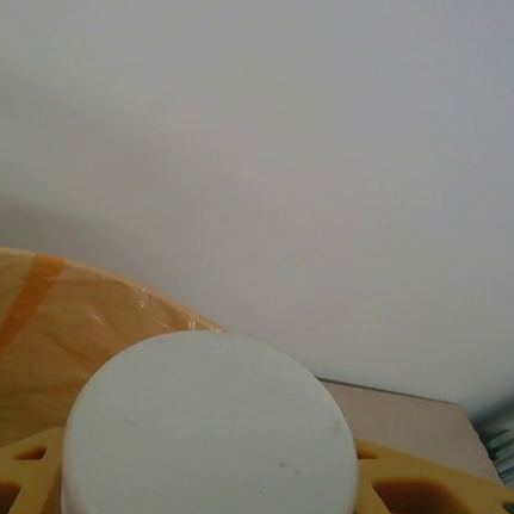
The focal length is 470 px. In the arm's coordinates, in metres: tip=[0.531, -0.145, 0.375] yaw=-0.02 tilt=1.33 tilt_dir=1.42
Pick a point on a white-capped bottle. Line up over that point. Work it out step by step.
White-capped bottle: at (206, 465)
Where the gripper would land: (199, 452)
Gap right in the picture: about -0.012 m
Gap up in the picture: about -0.017 m
Picture right, in the arm's axes = (cos(yaw), sin(yaw)) = (cos(-0.02), sin(-0.02)) = (1.000, -0.020)
Picture up, in the arm's axes = (-sin(yaw), cos(yaw)) = (0.020, 1.000)
Move = gap right * picture right + gap up * picture up = -0.012 * (1.000, -0.020) + (-0.017) * (0.020, 1.000) = (-0.012, -0.017) m
Target = tip + move = (0.531, -0.145) + (-0.012, -0.017) = (0.519, -0.162) m
Distance to move = sqrt((-0.012)^2 + (-0.017)^2) = 0.021 m
Lined up already (within 0.02 m)? 0.021 >= 0.02, so no
